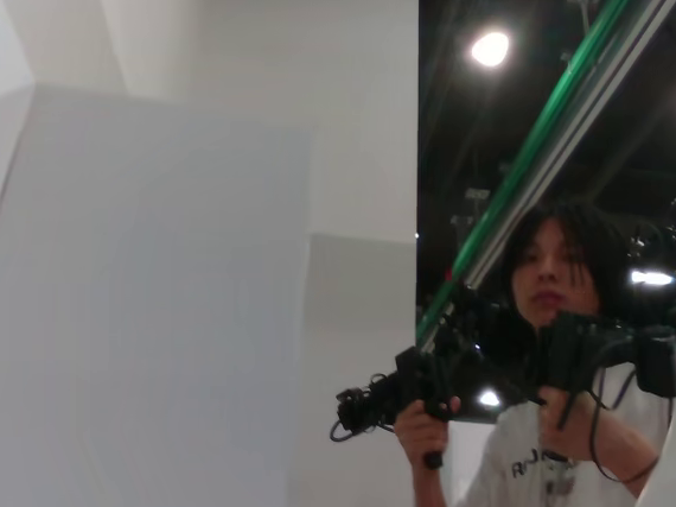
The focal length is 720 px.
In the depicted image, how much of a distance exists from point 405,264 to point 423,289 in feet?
10.255

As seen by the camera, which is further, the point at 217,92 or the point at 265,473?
the point at 217,92

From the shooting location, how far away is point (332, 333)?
185.2 cm

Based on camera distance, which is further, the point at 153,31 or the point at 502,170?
the point at 502,170

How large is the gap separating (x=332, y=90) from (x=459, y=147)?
7.312 ft

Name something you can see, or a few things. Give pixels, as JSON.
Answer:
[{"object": "person", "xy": [542, 455]}]

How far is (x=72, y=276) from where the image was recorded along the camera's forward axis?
2.826 ft

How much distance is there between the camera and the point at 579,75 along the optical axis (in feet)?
8.852

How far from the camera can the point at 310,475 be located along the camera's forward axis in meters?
1.681

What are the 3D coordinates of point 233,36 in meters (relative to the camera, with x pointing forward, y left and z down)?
(2.220, 0.319, -0.661)

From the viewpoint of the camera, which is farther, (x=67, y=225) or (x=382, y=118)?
(x=382, y=118)

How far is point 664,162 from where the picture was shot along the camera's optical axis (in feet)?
12.619

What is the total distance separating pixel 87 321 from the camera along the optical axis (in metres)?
0.840

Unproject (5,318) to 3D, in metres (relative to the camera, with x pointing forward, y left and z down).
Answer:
(0.822, 0.377, 0.074)

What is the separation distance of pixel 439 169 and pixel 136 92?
10.149 feet

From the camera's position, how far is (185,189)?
3.108ft

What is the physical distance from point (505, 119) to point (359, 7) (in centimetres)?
181.3

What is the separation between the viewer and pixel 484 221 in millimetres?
3731
